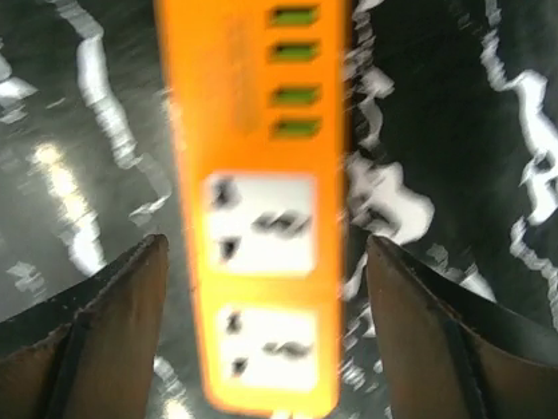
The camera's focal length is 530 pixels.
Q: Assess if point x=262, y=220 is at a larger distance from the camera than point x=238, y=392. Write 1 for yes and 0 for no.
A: 0
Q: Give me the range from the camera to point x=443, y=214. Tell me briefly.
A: About 187mm.
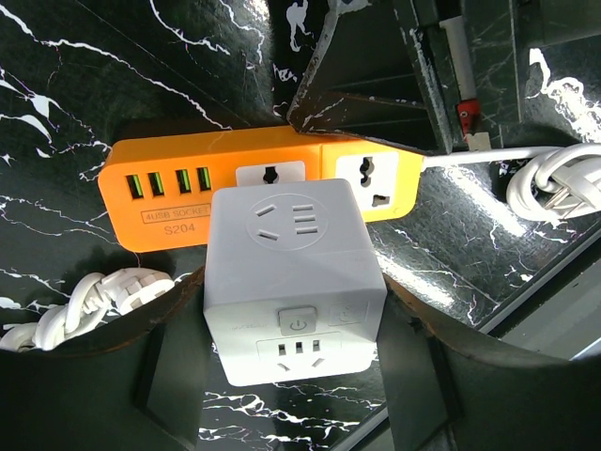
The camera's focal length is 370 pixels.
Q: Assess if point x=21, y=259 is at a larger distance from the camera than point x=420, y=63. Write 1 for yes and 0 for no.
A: 1
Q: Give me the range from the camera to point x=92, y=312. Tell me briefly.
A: About 215mm.
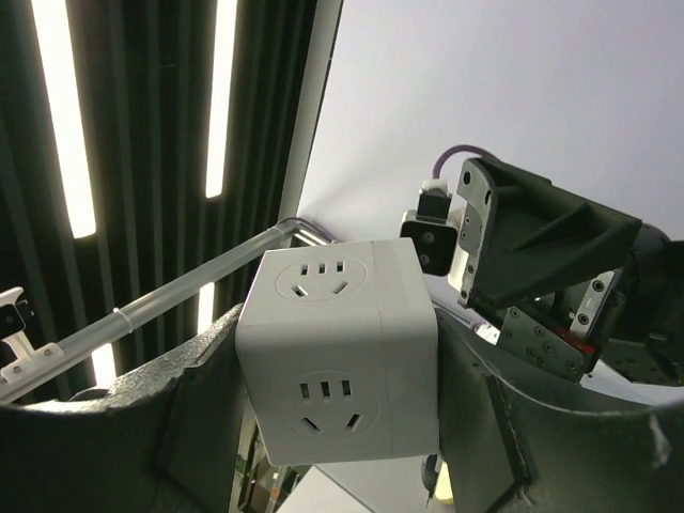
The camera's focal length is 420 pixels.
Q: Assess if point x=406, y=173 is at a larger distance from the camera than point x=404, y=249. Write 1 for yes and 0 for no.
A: 1
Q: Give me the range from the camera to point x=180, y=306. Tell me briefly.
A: About 3198mm.
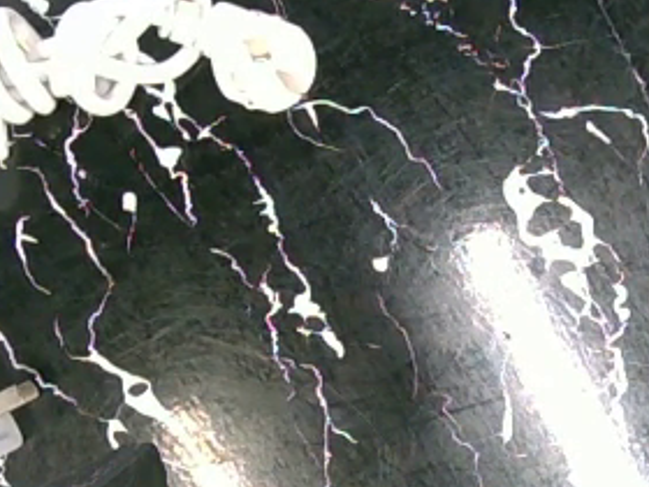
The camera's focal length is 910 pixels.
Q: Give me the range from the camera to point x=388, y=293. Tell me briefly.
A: About 324mm.
